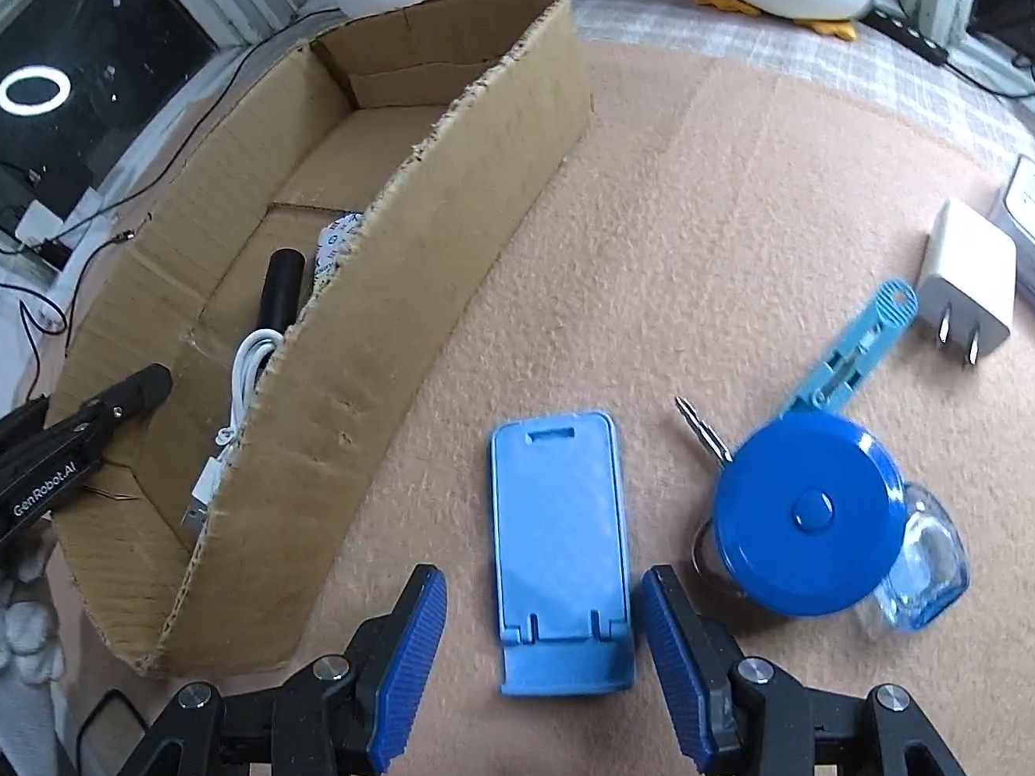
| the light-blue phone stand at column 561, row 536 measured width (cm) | 3.6 |
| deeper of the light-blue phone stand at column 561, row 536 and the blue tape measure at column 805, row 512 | light-blue phone stand |
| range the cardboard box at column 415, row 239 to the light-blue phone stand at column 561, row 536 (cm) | 8.7 |
